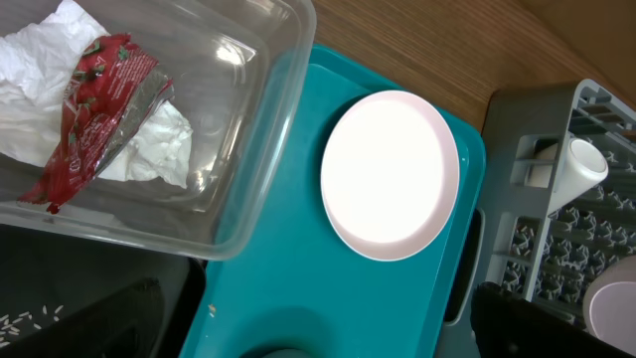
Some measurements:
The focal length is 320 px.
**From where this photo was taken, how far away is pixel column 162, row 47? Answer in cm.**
27.2 cm.

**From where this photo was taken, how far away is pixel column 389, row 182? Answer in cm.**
37.4 cm.

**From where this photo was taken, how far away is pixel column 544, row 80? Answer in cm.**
48.3 cm.

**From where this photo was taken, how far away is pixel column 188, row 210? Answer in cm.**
29.0 cm.

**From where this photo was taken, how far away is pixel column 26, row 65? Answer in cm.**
21.1 cm.

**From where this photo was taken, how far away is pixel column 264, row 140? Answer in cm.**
22.2 cm.

